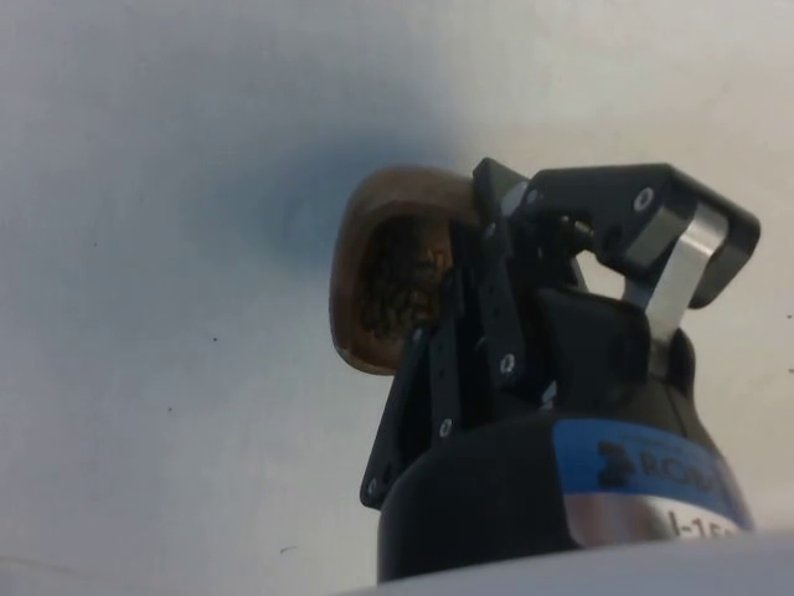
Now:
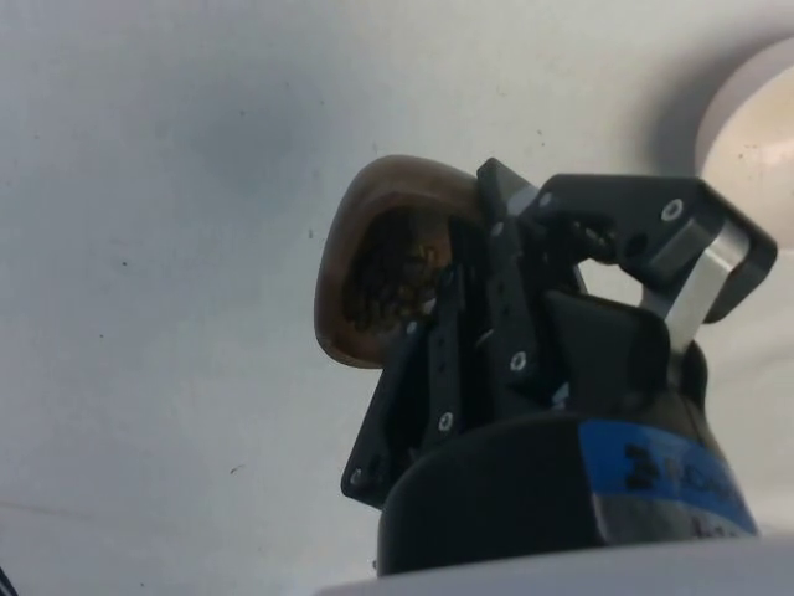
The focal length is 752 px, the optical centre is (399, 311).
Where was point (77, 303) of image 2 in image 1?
[148, 374]
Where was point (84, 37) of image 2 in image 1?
[225, 94]
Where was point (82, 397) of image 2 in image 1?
[131, 467]
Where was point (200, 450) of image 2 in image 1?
[252, 527]
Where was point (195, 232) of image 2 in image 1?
[304, 314]
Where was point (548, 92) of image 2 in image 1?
[765, 208]
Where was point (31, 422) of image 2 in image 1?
[67, 486]
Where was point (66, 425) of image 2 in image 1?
[107, 491]
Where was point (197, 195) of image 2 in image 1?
[317, 277]
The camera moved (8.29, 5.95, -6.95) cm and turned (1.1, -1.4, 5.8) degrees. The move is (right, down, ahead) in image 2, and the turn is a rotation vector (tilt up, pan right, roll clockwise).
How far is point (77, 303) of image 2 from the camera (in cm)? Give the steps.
Match in image 1: (148, 374)
Lens distortion: small
Corrected for the turn = (148, 374) rotated by (-1.1, 1.4, -5.8) degrees = (176, 412)
Parallax in y = 412 - 303 = 109 px
Pixels from centre = 412 - 311 = 101 px
Depth = (focal length * move down - pixels from centre * move ahead) / parallax = (752 * 5.95 - 101 * (-6.95)) / 109 = (4474.4 - (-701.95)) / 109 = 5176.35 / 109 = 47.5 cm
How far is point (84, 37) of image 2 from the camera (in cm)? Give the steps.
Match in image 1: (225, 94)
Lens distortion: small
Corrected for the turn = (225, 94) rotated by (-1.1, 1.4, -5.8) degrees = (225, 128)
Parallax in x = 225 - 84 = 141 px
Pixels from centre = 225 - 399 = -174 px
Depth = (focal length * move right - pixels from centre * move ahead) / parallax = (752 * 8.29 - (-174) * (-6.95)) / 141 = (6234.08 - 1209.3) / 141 = 5024.78 / 141 = 35.6 cm
